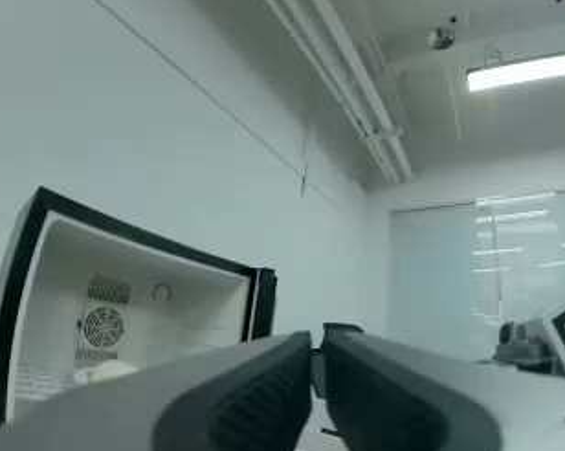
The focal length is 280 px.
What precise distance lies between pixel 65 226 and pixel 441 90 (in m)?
3.46

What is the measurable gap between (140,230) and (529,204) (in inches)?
124.98

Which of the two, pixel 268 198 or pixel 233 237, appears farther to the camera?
pixel 268 198

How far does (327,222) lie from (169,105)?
1.55 metres

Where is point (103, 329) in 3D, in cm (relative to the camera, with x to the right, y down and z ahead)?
(-35.9, 21.0, 50.8)

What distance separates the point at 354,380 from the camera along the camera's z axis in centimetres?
9.1

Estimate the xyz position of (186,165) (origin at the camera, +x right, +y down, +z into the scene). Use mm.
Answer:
(-456, -273, 1267)

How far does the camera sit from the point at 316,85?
2.38 meters

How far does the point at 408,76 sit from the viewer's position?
8.397 ft

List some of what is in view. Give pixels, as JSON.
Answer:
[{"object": "fridge", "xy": [28, 297]}]

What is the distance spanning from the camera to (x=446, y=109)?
2.84 m

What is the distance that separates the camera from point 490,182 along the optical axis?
7.918 feet

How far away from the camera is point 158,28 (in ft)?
3.68

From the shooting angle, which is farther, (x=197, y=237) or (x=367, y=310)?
(x=367, y=310)

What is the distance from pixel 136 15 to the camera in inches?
40.17

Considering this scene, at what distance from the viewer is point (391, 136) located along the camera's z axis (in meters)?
2.26

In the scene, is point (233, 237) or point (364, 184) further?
point (364, 184)

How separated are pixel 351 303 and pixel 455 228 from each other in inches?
52.43
